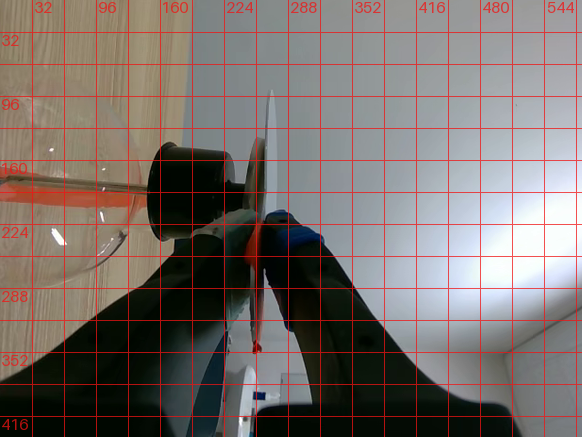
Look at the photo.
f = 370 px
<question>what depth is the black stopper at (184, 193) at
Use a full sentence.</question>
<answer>From the viewpoint of this photo, the black stopper at (184, 193) is 5 inches away.</answer>
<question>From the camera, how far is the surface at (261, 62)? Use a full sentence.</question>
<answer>The range from the camera to the surface at (261, 62) is 41 inches.</answer>
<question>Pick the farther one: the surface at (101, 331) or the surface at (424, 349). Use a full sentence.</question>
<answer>Depth comparison of the surface at (101, 331) and the surface at (424, 349): the farther is the surface at (424, 349).</answer>
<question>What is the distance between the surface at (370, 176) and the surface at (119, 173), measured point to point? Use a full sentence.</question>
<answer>From the surface at (370, 176) to the surface at (119, 173) it is 50 inches.</answer>
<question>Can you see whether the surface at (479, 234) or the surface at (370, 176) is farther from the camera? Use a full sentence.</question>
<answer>Checking the surface at (479, 234) against the surface at (370, 176), the farther from the camera turns out to be the surface at (479, 234).</answer>
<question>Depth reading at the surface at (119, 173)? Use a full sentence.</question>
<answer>The range from the camera to the surface at (119, 173) is 5 inches.</answer>
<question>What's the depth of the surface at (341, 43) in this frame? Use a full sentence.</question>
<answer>The surface at (341, 43) has a depth from the camera of 39 inches.</answer>
